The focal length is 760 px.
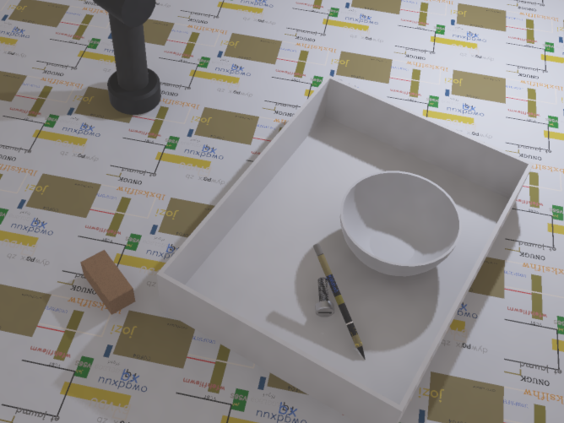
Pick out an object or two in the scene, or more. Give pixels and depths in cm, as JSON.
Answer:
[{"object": "box", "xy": [108, 282], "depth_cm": 87.7}, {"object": "bowl", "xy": [399, 223], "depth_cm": 98.7}, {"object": "bolt", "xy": [324, 302], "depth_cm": 88.4}]

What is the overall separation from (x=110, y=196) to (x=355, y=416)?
16.95 inches

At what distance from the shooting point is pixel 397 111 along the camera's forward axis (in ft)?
3.387

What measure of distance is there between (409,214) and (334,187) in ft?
0.356

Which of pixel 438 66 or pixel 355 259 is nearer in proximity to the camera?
pixel 355 259

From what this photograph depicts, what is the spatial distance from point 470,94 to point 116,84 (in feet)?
1.744

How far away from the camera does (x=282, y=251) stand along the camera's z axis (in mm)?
955

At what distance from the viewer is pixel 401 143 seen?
1068 millimetres

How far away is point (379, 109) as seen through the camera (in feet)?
3.436

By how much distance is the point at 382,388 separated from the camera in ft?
2.771

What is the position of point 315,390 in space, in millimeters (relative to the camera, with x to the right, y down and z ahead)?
(36, 194, 822)

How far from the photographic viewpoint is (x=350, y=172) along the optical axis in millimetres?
1045

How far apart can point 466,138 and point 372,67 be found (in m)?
0.251

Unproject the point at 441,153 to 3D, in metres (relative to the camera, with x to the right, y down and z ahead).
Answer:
(0.219, -0.080, 1.041)

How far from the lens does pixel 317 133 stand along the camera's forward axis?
1.089 m

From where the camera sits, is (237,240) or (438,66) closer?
(237,240)

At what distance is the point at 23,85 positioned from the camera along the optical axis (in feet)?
3.671
